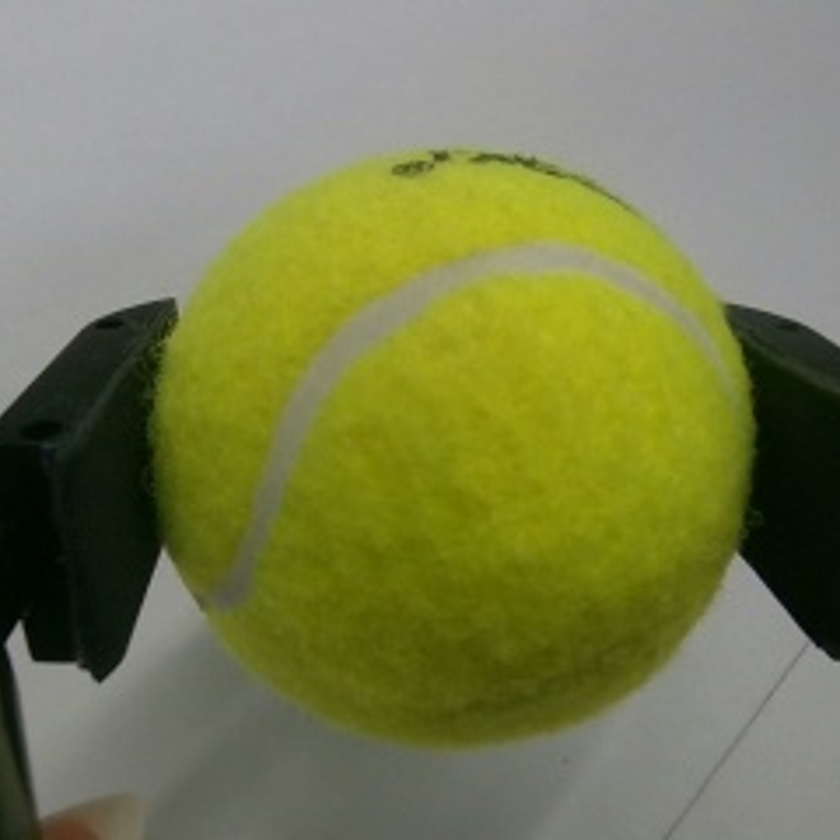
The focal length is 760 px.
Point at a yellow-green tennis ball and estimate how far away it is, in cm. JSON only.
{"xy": [453, 428], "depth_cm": 6.7}
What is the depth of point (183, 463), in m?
0.08
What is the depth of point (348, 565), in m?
0.07
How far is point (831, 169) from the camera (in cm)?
23.0
